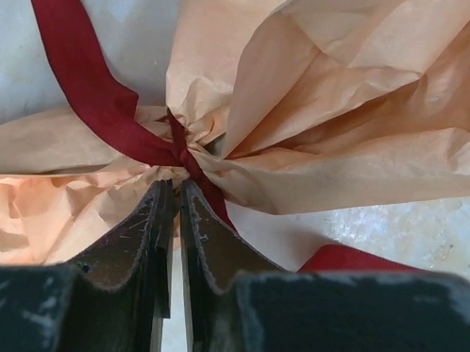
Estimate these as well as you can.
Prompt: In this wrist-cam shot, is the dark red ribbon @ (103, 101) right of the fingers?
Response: nope

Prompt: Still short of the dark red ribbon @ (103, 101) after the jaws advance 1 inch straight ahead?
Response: yep

